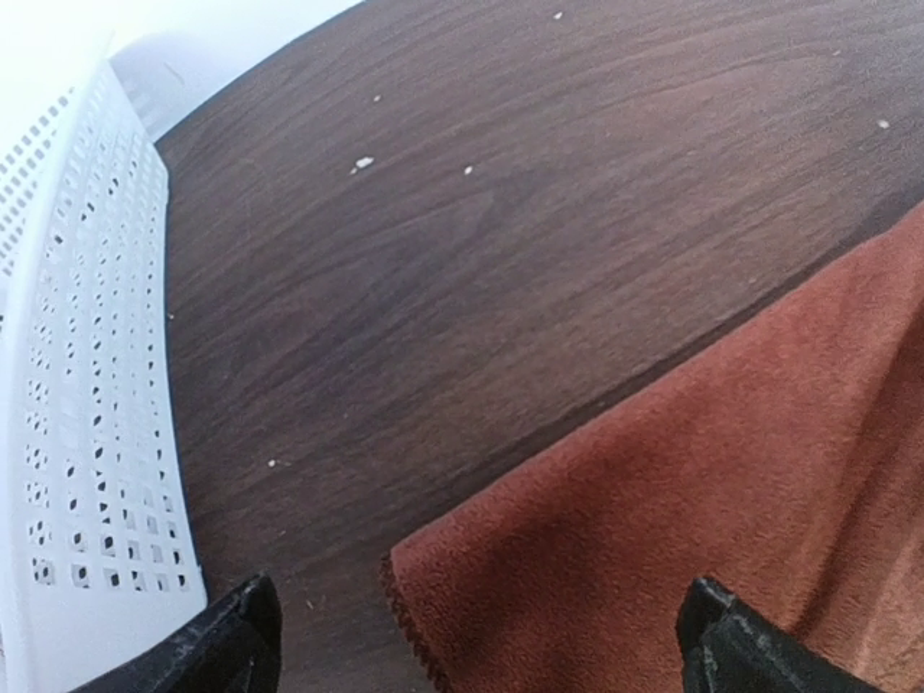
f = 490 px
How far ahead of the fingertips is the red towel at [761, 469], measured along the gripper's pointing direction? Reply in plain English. Estimated 1.4 in.
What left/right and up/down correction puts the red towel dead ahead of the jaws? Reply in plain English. Move the gripper 3.2 in to the right and 0.3 in up.
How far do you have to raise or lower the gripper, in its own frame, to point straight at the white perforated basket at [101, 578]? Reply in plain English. Approximately 0.5 in down.
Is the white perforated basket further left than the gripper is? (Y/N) Y.
